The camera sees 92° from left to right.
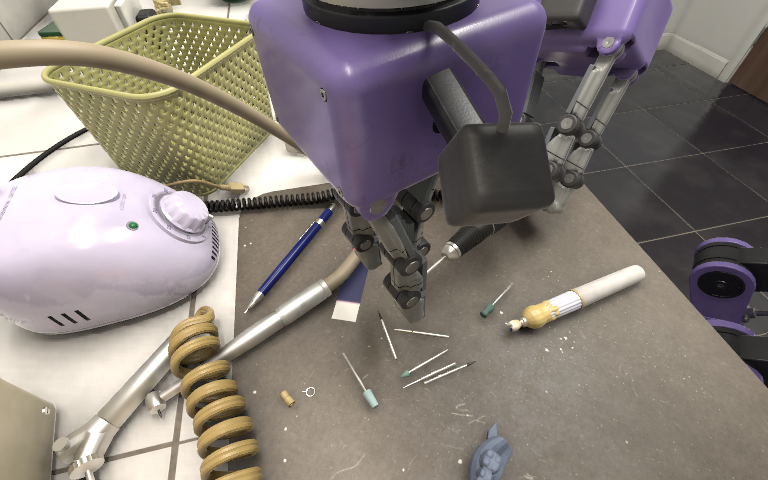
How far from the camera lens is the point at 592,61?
28.9 centimetres

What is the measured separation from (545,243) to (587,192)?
0.328 ft

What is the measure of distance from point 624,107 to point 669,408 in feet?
7.214

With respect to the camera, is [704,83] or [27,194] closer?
[27,194]

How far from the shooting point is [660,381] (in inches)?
10.73

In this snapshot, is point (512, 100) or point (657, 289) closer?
point (512, 100)

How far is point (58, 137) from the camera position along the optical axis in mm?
496

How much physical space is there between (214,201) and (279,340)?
196 millimetres

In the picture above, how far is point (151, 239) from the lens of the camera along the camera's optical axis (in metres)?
0.287

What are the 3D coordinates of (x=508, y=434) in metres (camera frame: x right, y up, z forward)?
(0.084, -0.132, 0.250)

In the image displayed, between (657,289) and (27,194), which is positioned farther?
(657,289)

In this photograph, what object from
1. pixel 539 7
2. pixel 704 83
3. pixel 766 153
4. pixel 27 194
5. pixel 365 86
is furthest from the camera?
pixel 704 83

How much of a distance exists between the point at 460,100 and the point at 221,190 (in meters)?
0.372

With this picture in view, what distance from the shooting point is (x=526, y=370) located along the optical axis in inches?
10.98

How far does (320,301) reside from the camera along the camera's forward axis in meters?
0.310

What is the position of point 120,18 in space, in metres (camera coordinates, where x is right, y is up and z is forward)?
(-0.353, 0.297, 0.496)

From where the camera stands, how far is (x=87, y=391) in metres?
0.274

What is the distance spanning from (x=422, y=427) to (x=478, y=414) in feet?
0.133

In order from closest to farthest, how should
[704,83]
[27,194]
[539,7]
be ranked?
[539,7], [27,194], [704,83]

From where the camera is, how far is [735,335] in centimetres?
58.4

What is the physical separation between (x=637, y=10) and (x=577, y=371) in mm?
256

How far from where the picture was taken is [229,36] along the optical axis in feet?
1.462

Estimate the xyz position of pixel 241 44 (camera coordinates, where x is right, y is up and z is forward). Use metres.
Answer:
(-0.149, 0.204, 0.387)
